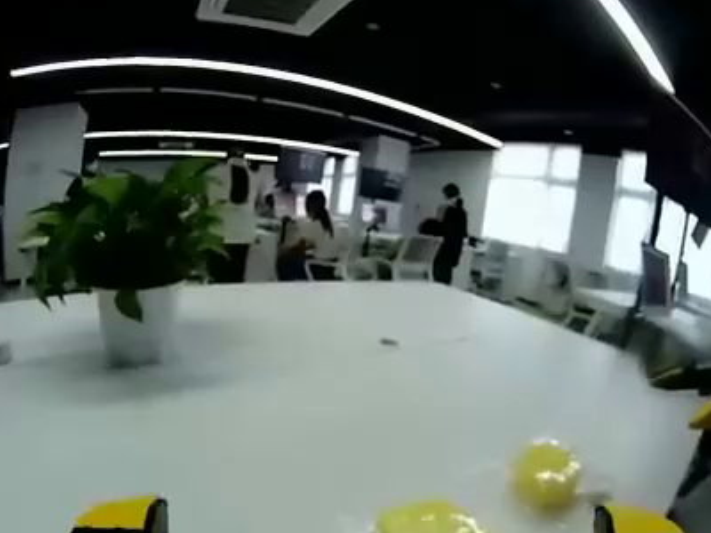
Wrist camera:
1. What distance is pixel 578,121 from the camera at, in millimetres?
I'd estimate 3789 mm.
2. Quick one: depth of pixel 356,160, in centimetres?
622.4 cm from the camera.
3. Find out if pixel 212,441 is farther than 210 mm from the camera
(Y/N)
Y
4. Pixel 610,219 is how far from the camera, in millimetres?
Pixel 610,219 sits about 4094 mm away.
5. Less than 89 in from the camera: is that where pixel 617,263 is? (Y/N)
N
